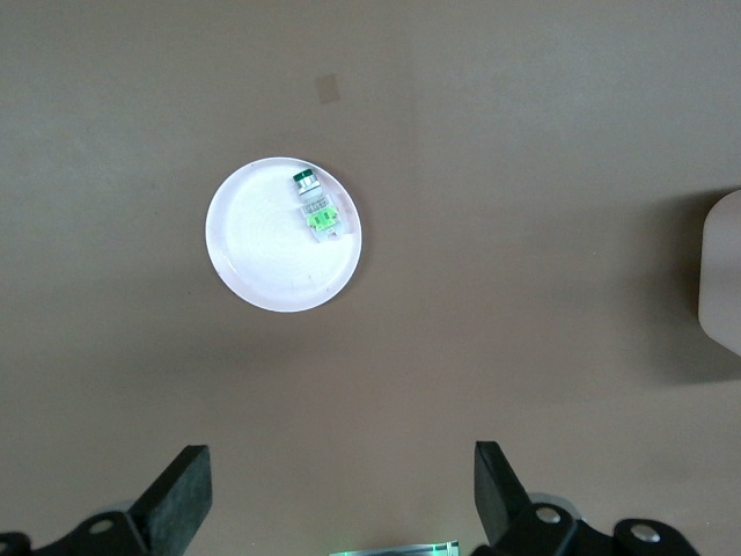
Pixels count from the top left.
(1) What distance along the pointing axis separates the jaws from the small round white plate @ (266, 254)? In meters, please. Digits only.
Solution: 0.395
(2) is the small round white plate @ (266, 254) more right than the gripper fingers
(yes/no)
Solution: no
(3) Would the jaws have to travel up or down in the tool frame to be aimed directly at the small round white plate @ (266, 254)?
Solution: up
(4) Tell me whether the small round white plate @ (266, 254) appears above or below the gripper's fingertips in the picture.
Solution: above
